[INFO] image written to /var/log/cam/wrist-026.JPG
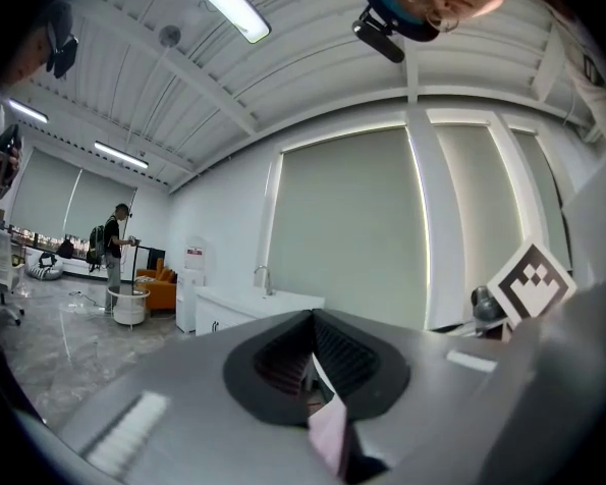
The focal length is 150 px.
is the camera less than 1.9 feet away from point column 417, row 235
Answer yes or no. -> no
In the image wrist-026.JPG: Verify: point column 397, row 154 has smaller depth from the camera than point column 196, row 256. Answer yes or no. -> yes
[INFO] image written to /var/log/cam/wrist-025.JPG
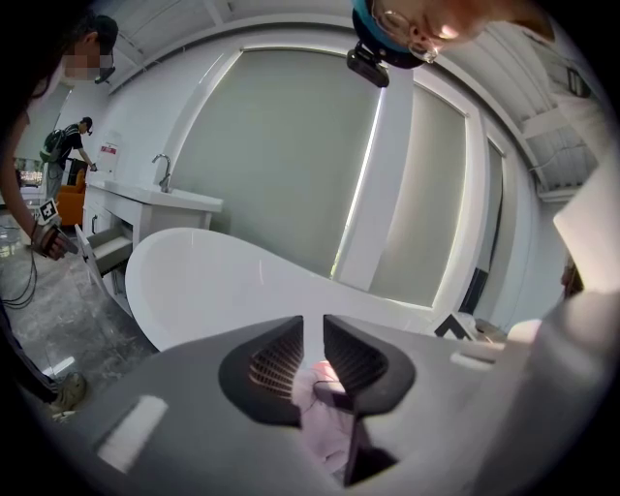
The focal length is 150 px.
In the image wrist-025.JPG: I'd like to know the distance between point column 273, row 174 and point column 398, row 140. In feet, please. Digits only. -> 2.8
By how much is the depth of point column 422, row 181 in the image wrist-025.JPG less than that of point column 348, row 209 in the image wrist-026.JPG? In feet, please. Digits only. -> 1.4
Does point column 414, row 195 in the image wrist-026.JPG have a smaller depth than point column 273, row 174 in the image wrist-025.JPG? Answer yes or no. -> no
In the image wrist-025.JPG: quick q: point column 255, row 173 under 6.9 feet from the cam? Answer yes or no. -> yes
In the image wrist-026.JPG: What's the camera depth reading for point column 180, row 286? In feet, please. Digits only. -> 5.6
